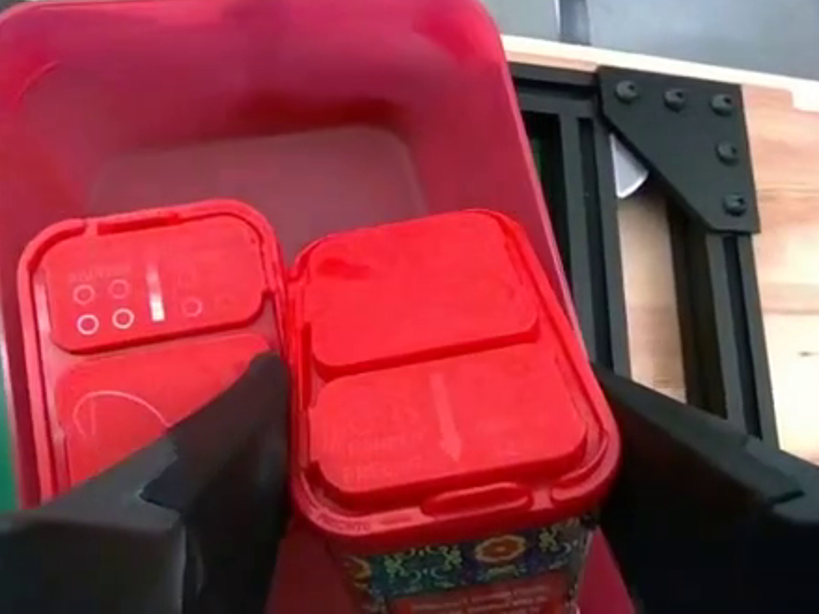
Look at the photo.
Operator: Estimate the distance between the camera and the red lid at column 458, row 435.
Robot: About 3.3in
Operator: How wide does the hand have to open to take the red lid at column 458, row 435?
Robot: About 1.7in
